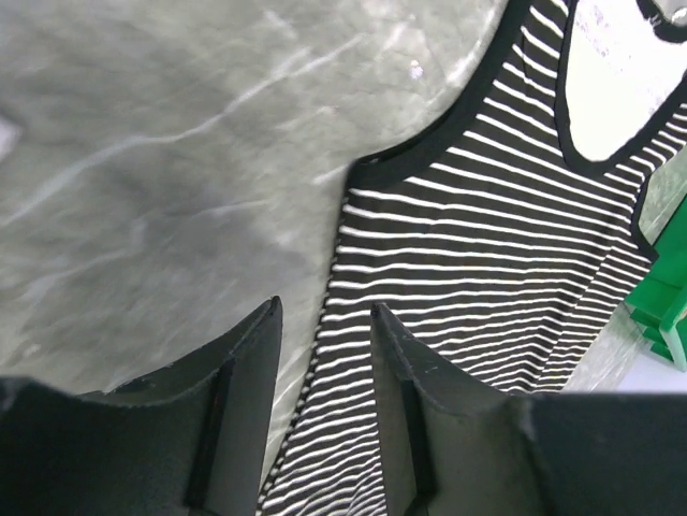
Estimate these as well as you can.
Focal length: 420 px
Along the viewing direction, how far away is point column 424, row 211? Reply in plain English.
From the viewpoint of this photo, point column 424, row 211 is 22.1 centimeters away.

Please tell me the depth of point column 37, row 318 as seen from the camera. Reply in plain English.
The distance between the camera and point column 37, row 318 comes out to 13.3 centimeters.

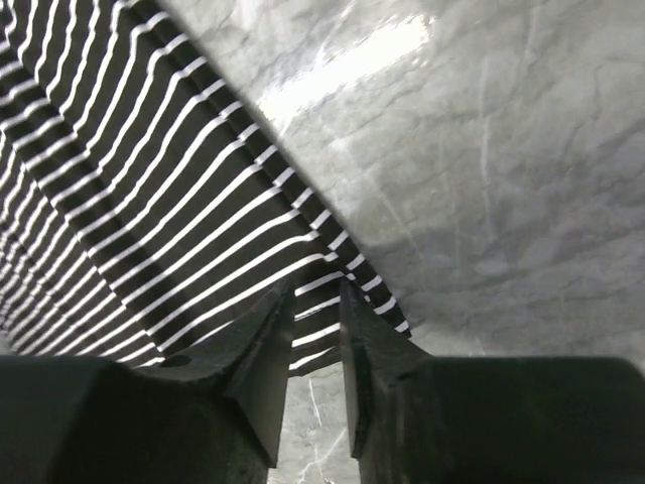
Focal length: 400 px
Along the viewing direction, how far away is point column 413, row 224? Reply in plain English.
From the viewpoint of this photo, point column 413, row 224 is 12.6 centimeters away.

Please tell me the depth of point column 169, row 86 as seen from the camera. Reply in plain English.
The distance between the camera and point column 169, row 86 comes out to 14.4 centimeters.

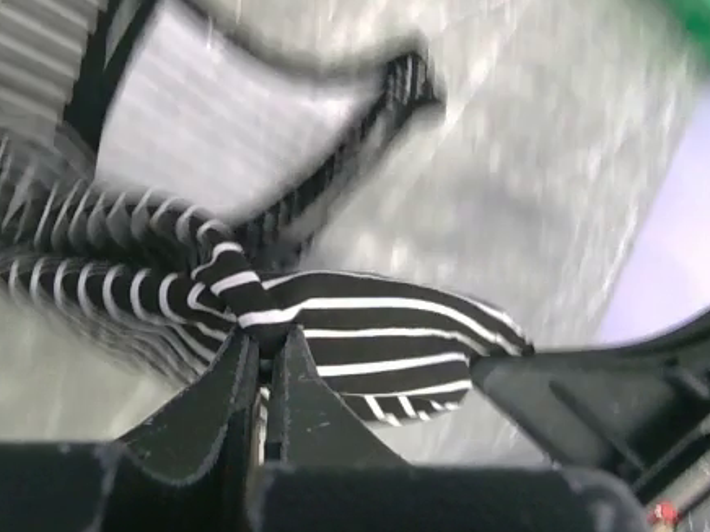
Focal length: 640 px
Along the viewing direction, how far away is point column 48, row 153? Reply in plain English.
From the viewpoint of this photo, point column 48, row 153 is 24.3 centimeters away.

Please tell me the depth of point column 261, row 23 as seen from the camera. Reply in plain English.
The distance between the camera and point column 261, row 23 comes out to 29.7 centimeters.

